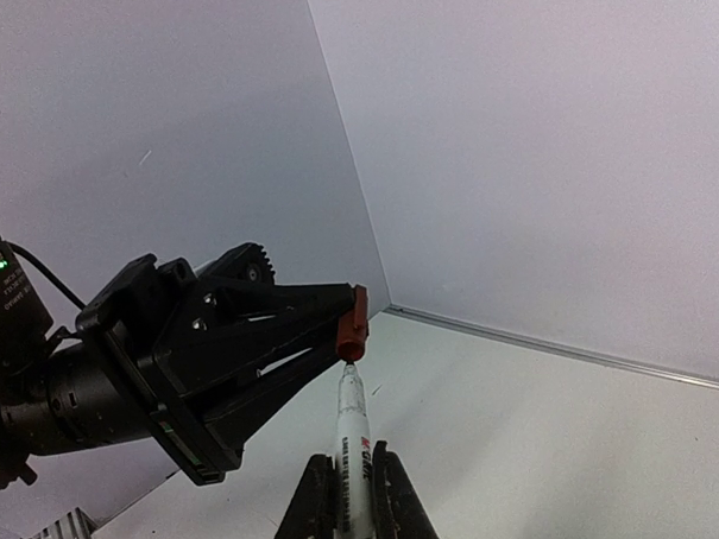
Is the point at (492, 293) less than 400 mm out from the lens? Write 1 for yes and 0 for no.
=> 0
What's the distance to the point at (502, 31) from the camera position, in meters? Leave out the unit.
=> 0.467
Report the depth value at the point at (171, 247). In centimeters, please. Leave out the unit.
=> 56.6
